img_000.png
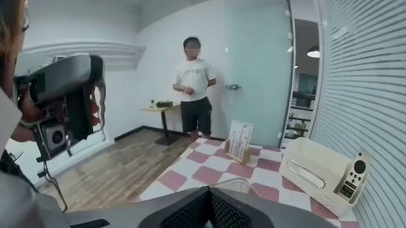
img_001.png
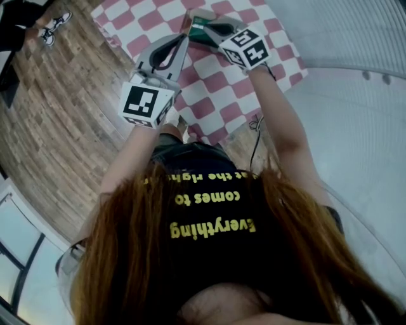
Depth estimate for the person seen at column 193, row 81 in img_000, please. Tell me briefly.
I'd estimate 130.4 centimetres.
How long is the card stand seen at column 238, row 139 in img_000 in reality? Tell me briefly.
My estimate is 15.2 centimetres.
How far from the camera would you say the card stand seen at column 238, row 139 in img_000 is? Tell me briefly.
Roughly 41.7 centimetres from the viewpoint.
